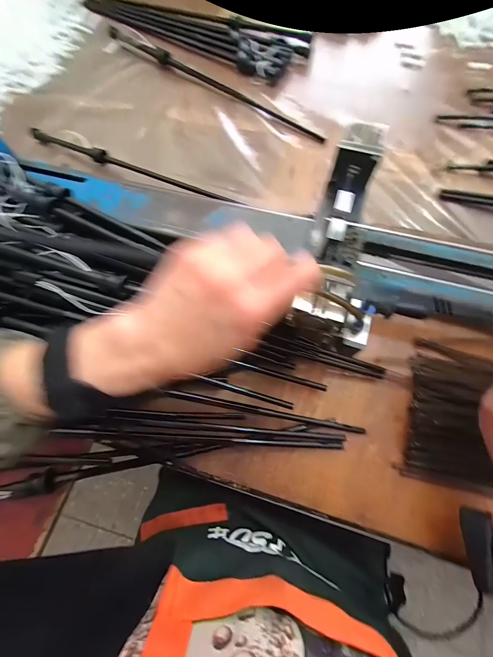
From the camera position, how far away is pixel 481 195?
0.47 metres

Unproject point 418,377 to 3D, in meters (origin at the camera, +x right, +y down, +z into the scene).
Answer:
(0.239, 0.068, 0.383)

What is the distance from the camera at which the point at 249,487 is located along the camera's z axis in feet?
1.21

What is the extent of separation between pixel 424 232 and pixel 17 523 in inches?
27.81

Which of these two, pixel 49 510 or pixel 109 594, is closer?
pixel 109 594

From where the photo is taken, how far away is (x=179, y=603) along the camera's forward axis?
0.20 metres

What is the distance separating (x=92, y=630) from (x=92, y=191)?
0.51 m

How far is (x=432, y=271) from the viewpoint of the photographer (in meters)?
0.45

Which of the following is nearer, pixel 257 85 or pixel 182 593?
pixel 182 593

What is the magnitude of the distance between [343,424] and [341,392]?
0.04m

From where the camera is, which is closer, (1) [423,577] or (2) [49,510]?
(2) [49,510]

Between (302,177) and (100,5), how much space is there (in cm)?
72.9

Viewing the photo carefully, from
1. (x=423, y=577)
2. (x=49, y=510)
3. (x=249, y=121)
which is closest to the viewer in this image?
(x=49, y=510)

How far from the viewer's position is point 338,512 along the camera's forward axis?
1.161ft

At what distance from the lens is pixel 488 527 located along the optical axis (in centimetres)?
28.4

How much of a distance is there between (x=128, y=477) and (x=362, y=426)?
94.4cm

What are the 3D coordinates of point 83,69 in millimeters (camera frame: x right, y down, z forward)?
(-363, -579, 615)

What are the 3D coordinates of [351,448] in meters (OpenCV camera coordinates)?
(0.142, 0.163, 0.372)

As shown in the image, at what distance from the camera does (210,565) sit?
0.834 feet

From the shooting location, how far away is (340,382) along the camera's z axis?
40.6 centimetres

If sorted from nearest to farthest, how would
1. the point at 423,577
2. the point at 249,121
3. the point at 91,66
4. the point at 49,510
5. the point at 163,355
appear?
the point at 163,355, the point at 49,510, the point at 249,121, the point at 91,66, the point at 423,577

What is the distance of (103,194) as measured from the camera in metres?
0.42

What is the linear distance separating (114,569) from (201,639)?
9.5 cm
